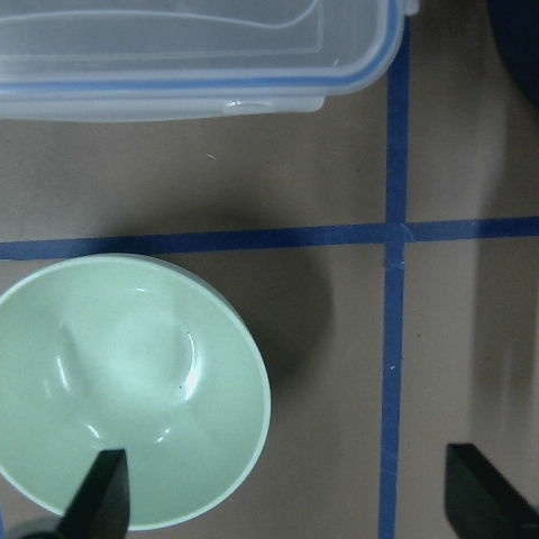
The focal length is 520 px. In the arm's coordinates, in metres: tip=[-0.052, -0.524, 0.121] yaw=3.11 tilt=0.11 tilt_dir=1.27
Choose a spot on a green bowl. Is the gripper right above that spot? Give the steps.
Green bowl: at (109, 350)
Where the gripper would land: (273, 330)
Offset right in the picture ≈ -0.088 m
Offset up in the picture ≈ -0.010 m
Picture right, in the arm's axes = (cos(yaw), sin(yaw)) = (cos(3.11), sin(3.11)) = (-1.000, 0.032)
Picture up, in the arm's axes = (-sin(yaw), cos(yaw)) = (-0.032, -1.000)
Move = offset right · picture right + offset up · picture up = -0.088 · (-1.000, 0.032) + (-0.010) · (-0.032, -1.000) = (0.088, 0.007) m
Target = tip + move = (-0.052, -0.524) + (0.088, 0.007) = (0.036, -0.517) m
Length of the move = √(0.088² + 0.007²) = 0.088 m
Lined up (within 0.02 m)? 0.088 ≥ 0.02, so no
